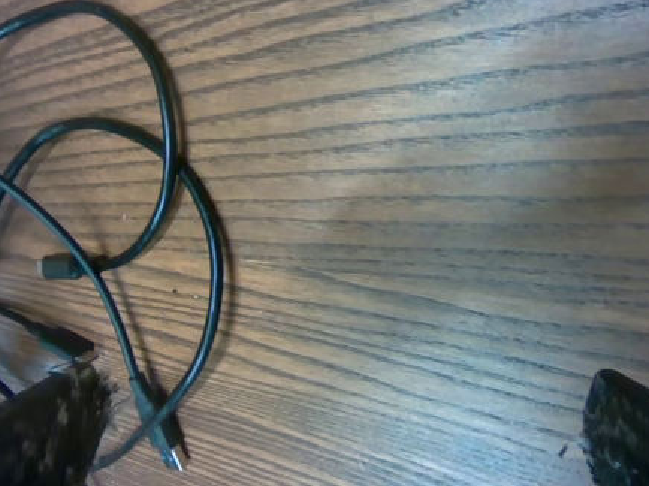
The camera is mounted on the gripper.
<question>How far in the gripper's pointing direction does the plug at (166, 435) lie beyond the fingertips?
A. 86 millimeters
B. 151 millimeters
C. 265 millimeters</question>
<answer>A</answer>
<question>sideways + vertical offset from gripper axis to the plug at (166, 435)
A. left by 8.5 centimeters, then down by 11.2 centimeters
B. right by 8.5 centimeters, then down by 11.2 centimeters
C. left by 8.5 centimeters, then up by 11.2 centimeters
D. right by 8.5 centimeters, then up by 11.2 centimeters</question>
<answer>A</answer>
